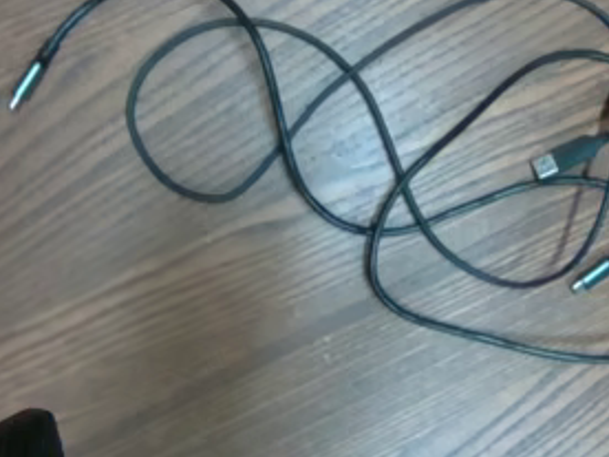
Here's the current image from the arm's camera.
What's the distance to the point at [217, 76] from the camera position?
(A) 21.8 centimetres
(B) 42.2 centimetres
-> B
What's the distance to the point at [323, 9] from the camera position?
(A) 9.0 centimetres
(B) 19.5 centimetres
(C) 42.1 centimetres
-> C
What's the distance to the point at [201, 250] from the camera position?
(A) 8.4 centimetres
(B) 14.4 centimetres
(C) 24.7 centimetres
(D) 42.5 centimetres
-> D
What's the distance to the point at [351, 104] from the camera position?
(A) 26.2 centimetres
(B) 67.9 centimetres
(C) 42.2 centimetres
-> C
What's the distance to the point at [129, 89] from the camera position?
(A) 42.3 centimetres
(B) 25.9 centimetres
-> A
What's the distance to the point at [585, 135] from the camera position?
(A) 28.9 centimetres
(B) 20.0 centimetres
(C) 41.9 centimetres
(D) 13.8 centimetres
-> C
